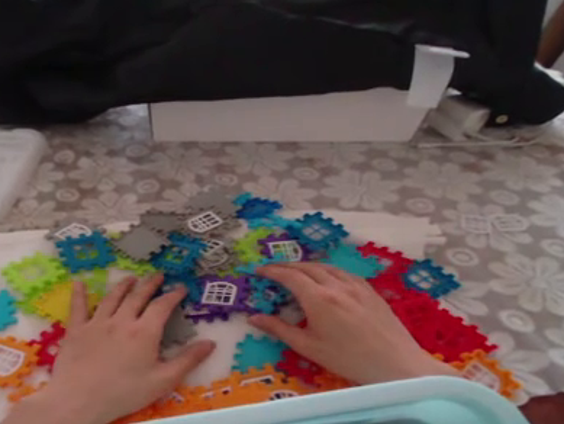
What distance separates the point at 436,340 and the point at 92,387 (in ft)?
0.973

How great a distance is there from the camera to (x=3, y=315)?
35.6 centimetres

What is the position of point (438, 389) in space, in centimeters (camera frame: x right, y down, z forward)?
(8.7, 13.1, 26.7)

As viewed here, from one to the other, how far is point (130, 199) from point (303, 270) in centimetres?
25.8

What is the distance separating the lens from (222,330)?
0.402 metres

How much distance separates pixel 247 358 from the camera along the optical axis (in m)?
0.379

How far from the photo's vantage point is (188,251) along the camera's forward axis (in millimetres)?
450

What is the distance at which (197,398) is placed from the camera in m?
0.335

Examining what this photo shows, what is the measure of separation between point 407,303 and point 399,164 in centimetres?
28.6

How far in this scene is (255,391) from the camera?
34.5cm

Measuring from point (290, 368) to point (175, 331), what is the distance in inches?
4.20

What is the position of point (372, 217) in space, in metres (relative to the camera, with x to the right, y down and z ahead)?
(0.093, 0.010, 0.539)

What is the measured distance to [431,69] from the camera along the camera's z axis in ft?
1.877

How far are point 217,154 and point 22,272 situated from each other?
13.23 inches

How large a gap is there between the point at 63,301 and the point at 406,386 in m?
0.291

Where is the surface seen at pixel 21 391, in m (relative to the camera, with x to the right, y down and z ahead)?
(-0.203, 0.187, 0.306)

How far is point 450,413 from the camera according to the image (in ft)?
0.938

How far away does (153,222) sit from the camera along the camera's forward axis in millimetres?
479
